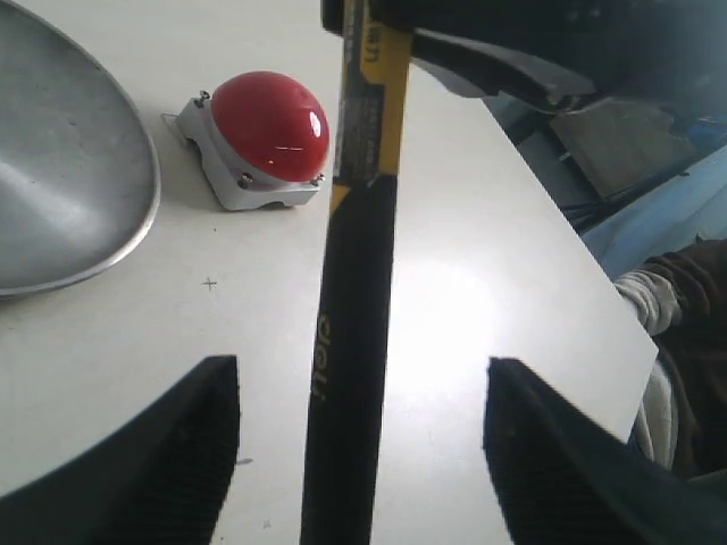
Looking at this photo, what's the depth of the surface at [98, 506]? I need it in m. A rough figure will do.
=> approx. 0.06m
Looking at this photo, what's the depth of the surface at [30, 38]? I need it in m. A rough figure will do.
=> approx. 0.33m
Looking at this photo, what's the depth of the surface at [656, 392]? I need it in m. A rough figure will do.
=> approx. 1.10m
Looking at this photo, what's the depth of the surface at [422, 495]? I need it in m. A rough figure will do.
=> approx. 0.37m
